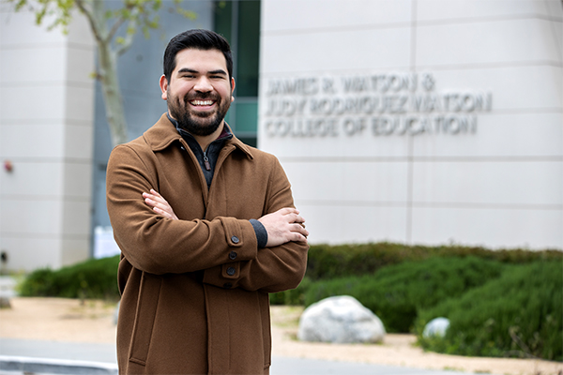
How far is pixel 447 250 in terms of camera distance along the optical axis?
12.2m

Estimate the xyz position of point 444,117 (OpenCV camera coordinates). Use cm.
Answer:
(323, -139, 1315)

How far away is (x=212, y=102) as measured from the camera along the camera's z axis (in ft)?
9.20

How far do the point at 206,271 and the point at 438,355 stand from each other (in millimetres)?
5960

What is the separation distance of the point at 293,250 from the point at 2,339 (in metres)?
6.96

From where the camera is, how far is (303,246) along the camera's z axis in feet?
9.85

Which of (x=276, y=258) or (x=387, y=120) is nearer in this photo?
(x=276, y=258)

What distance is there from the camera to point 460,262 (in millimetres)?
10891

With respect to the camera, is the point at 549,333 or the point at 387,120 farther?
the point at 387,120

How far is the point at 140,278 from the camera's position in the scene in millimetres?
2732

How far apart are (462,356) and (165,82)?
6.13 m

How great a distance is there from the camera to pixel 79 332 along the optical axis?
31.9ft

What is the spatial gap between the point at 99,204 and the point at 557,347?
12.7 metres

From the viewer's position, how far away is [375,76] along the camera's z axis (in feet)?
44.8

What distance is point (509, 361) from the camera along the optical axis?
24.8ft

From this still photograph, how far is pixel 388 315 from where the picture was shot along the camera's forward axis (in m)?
9.88

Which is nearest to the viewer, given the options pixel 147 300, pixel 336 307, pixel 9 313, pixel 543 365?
pixel 147 300

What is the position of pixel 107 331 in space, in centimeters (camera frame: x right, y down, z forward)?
(-260, 215, 991)

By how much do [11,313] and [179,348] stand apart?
957cm

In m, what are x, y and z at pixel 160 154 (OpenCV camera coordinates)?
(-0.51, -0.14, 2.79)

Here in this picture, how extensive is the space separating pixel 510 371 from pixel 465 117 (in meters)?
6.98

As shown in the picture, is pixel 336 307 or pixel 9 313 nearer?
pixel 336 307

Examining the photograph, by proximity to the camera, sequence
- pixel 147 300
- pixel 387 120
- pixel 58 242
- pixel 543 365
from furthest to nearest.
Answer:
pixel 58 242 > pixel 387 120 > pixel 543 365 > pixel 147 300
